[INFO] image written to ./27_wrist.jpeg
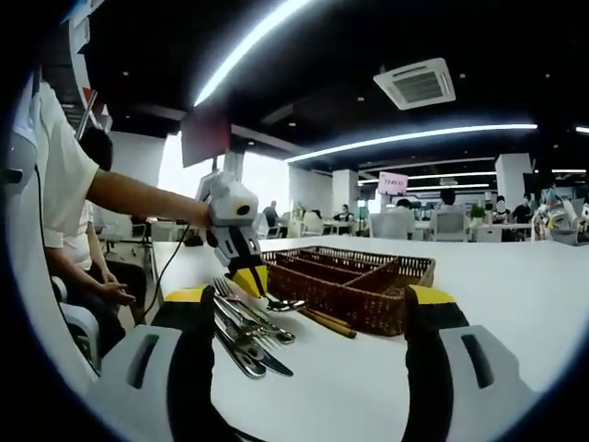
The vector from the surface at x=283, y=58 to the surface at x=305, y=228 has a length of 10.4 feet.
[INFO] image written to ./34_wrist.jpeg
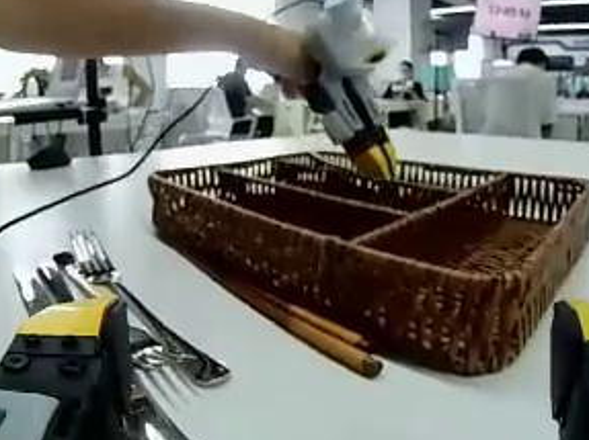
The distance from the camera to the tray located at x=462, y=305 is 0.6 feet.
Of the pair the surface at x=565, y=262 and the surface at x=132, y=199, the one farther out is the surface at x=132, y=199.
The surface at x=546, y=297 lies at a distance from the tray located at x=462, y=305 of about 0.3 feet.
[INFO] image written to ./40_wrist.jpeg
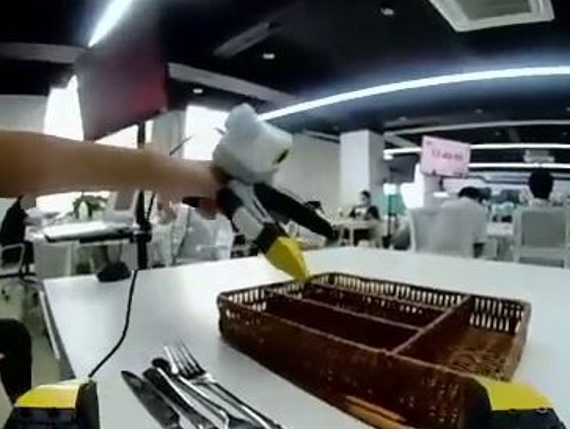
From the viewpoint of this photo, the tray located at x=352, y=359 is 0.9 feet away.
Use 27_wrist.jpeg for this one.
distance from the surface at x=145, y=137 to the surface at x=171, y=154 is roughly 2.7 feet
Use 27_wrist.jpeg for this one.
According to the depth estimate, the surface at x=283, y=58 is 6.5 feet from the camera.
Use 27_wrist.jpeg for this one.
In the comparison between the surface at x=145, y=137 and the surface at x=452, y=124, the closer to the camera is the surface at x=452, y=124.
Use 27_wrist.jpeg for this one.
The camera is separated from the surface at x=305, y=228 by 13.4 feet.
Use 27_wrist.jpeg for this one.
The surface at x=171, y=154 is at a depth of 11.6 feet.
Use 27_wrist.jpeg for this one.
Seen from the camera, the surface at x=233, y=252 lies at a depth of 0.9 feet.
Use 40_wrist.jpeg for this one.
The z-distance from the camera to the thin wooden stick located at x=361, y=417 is 0.7 feet.
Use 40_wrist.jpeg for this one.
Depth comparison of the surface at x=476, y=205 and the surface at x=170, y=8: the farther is the surface at x=170, y=8.
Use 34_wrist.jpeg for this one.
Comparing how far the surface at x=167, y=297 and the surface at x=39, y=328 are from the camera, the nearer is the surface at x=39, y=328.
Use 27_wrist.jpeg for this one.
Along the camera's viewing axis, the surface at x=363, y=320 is 0.7 feet out.
